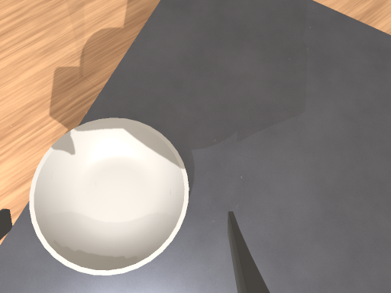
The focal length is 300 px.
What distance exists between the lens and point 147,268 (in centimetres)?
21.5

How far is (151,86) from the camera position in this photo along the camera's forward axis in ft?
0.830

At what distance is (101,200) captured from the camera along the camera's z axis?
0.222 m

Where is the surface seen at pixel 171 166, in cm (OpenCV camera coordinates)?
(-1.8, 1.5, 21.9)

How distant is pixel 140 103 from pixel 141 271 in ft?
0.426

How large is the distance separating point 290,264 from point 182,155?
0.378 feet

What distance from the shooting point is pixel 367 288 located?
0.724 feet

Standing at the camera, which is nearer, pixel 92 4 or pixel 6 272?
pixel 6 272

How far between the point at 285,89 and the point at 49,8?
0.222 meters

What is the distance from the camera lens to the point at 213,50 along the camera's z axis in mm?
266

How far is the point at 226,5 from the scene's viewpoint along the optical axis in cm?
28.0

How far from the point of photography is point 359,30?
0.923ft

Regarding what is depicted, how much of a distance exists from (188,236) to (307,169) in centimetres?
10.9

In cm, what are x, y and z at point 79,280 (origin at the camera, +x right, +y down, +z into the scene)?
(-8.1, 9.4, 21.0)

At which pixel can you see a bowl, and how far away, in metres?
(108, 196), 0.223 metres

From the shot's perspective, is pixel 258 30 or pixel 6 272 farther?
pixel 258 30

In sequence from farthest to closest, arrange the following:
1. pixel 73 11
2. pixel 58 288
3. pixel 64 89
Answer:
pixel 73 11, pixel 64 89, pixel 58 288

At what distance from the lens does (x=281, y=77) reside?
0.263 m
